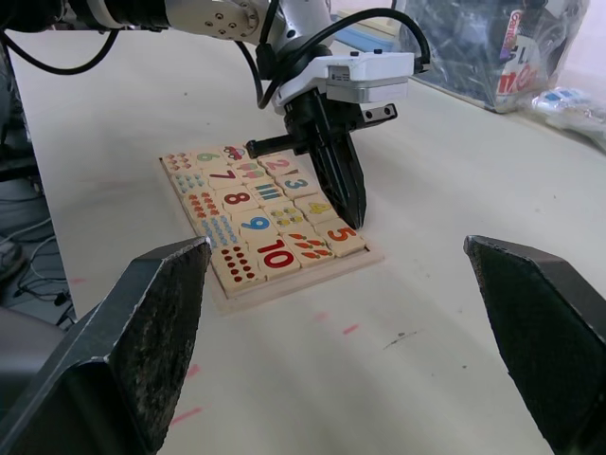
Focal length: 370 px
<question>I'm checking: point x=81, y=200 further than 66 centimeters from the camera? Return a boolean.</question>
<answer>false</answer>
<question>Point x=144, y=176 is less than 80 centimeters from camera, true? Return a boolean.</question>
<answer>true</answer>
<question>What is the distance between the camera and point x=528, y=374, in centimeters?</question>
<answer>7.5 centimeters</answer>
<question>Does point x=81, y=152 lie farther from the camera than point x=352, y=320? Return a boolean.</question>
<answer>true</answer>
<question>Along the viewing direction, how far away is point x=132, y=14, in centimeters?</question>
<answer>28.4 centimeters</answer>
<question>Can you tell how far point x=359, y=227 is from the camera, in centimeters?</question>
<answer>29.9 centimeters</answer>
